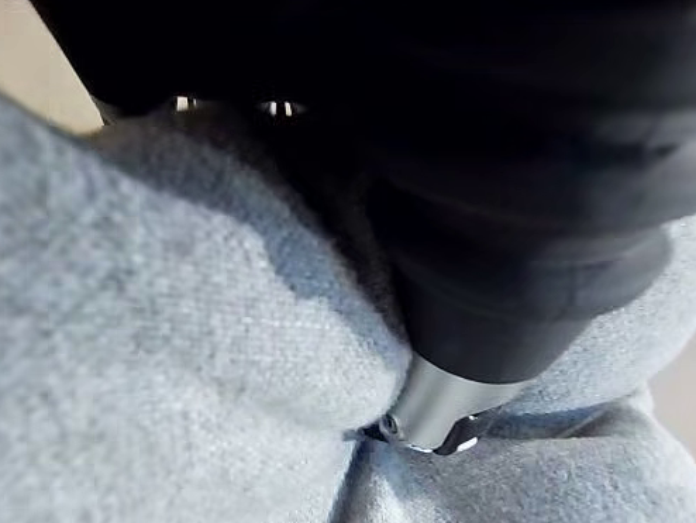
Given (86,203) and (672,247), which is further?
(672,247)

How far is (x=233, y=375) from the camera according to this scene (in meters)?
0.06

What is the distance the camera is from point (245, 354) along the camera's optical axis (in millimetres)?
61

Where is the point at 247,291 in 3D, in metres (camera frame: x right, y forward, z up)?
(-0.015, 0.061, -0.004)

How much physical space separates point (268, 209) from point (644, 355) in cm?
7.7

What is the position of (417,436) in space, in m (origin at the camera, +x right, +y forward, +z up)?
(0.014, 0.083, -0.035)

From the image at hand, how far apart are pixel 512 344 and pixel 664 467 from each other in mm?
54

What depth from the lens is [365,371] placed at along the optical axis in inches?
2.55

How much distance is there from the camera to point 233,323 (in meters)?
0.06

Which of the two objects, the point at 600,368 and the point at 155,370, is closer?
the point at 155,370

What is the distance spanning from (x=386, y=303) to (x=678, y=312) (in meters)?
0.06

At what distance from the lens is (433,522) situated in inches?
3.30

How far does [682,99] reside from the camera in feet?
0.16

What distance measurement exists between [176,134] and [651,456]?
110 mm

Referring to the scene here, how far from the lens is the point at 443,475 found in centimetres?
9.1

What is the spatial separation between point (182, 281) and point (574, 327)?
0.195ft

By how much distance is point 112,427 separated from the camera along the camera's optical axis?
0.05m

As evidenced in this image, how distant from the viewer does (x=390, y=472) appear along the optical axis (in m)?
0.09

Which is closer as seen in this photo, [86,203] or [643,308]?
[86,203]

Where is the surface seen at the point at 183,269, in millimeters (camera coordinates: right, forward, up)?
(-22, 57, -1)
